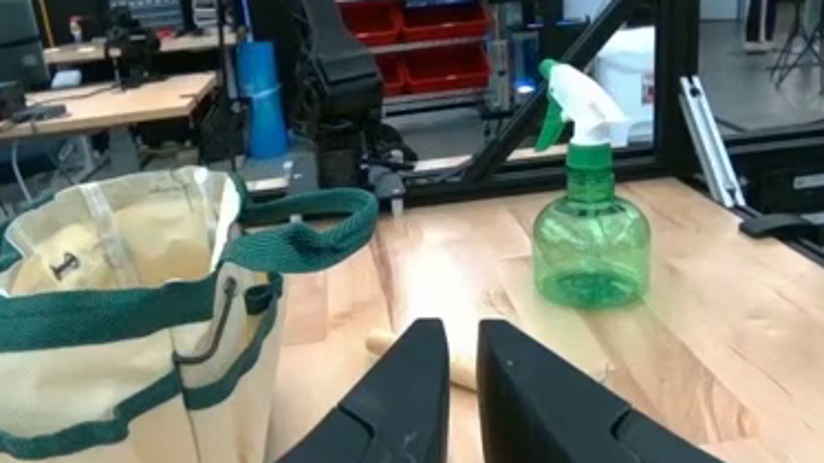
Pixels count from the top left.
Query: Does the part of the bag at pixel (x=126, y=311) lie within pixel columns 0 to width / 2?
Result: yes
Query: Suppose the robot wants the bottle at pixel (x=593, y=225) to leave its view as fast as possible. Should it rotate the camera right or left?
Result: left
